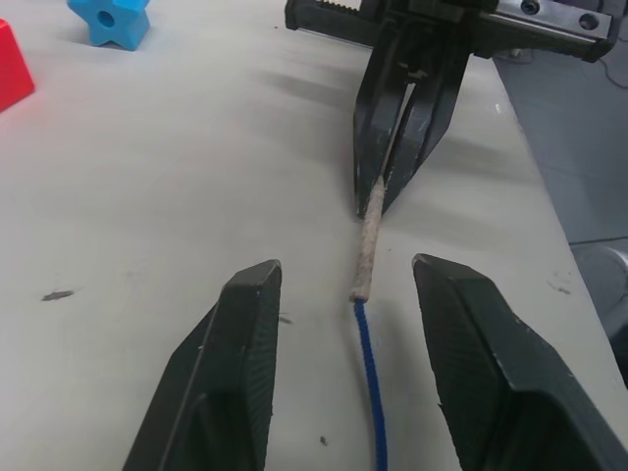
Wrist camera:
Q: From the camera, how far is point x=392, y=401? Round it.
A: 4 in
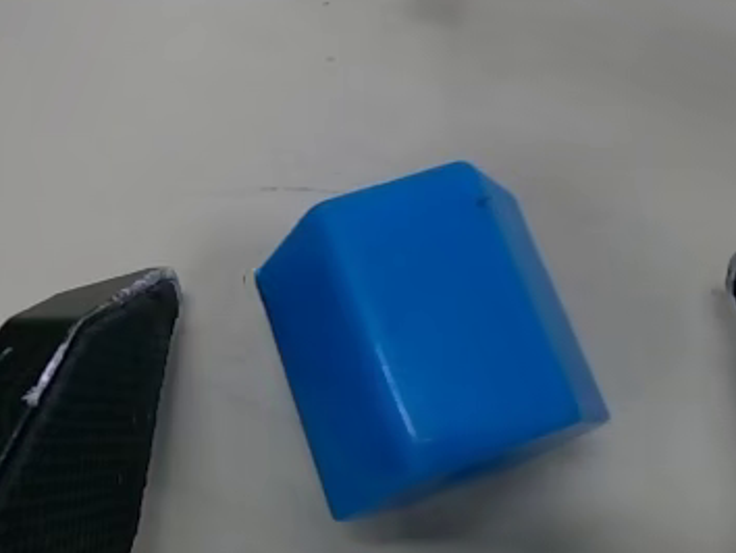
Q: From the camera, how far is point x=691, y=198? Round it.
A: 4 in
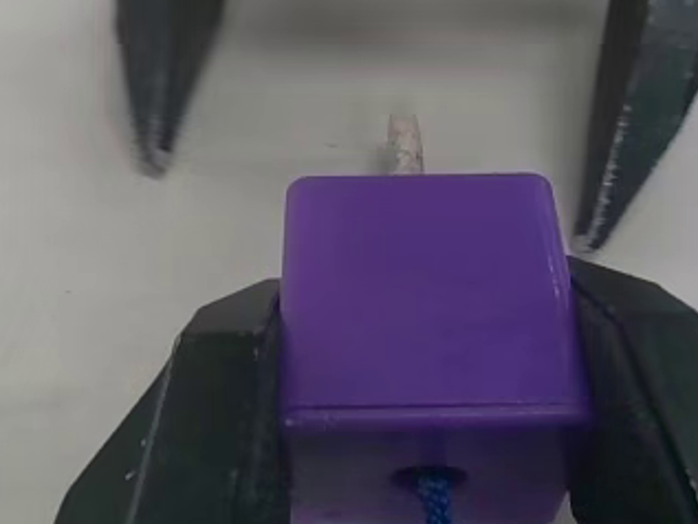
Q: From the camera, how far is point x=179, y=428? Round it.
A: 3 in
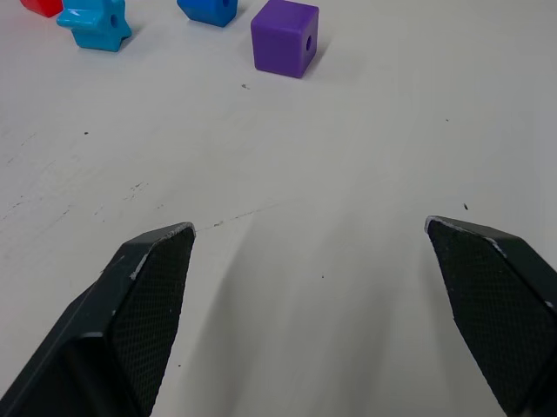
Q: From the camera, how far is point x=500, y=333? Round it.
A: 3 in
